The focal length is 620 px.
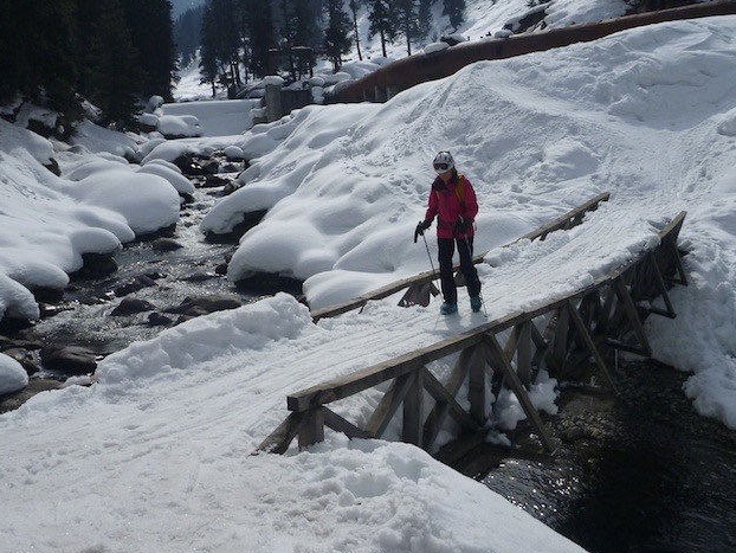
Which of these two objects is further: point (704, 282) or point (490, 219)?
point (490, 219)

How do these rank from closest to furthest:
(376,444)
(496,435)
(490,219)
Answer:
1. (376,444)
2. (496,435)
3. (490,219)

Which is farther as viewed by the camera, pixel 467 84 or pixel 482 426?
pixel 467 84

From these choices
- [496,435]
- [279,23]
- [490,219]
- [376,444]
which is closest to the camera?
[376,444]

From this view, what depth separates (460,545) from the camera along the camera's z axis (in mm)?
3472

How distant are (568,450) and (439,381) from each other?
1.90m

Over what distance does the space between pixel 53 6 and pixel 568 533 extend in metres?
26.8

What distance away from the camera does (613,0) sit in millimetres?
36078

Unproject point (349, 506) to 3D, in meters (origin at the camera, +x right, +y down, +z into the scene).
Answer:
(-0.12, 1.46, 3.95)

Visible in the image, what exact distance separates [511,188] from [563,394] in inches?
332

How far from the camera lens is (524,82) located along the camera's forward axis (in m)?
20.3

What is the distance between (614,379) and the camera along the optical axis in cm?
917

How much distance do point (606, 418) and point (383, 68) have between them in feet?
97.4

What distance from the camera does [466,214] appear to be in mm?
8013

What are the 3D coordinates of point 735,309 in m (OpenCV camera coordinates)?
(6.03, 0.54, 10.11)

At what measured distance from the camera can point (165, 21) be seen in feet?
169

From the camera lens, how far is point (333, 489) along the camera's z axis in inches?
164

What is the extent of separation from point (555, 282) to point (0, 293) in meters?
10.8

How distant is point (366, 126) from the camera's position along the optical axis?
74.2ft

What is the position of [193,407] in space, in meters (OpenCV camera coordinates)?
(-1.68, 1.26, 5.93)

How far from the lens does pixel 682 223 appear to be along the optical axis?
12415 millimetres

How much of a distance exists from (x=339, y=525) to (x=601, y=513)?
3.66 meters

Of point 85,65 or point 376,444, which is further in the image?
point 85,65
